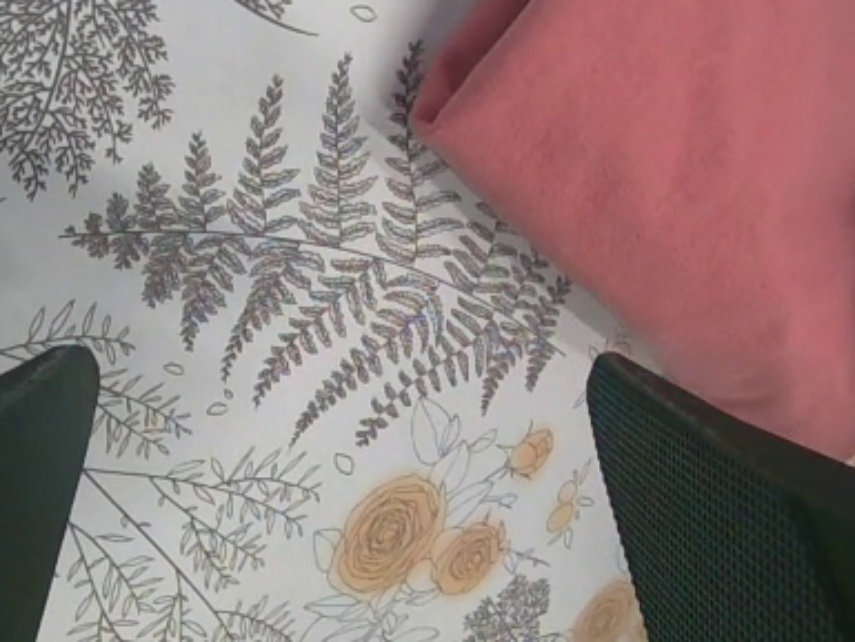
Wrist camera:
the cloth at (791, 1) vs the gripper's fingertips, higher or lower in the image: Higher
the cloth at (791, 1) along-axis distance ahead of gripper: 11.3 cm
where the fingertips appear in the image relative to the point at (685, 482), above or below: Above
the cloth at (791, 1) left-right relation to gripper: Right
